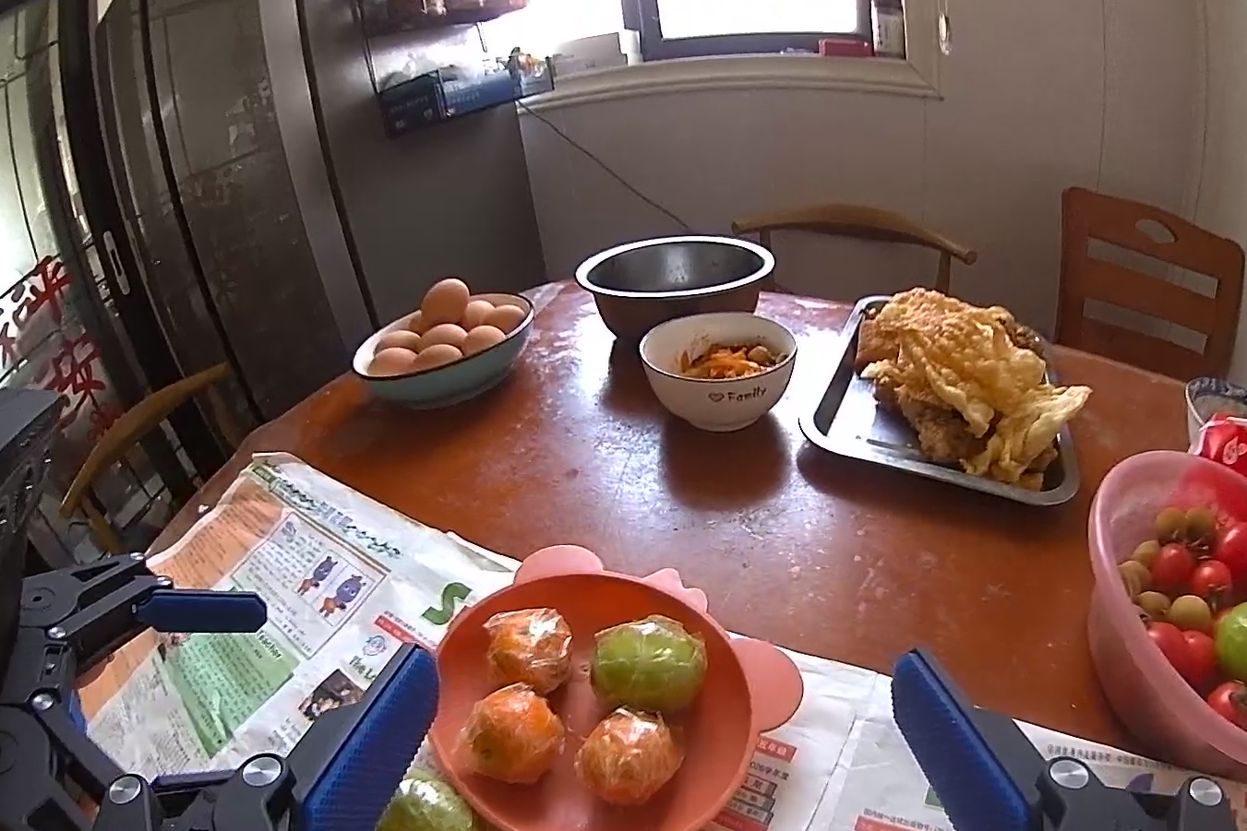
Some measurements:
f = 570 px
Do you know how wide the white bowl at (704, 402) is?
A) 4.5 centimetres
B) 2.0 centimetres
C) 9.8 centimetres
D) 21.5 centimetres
C

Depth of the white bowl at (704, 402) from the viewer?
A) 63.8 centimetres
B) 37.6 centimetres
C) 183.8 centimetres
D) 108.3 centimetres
B

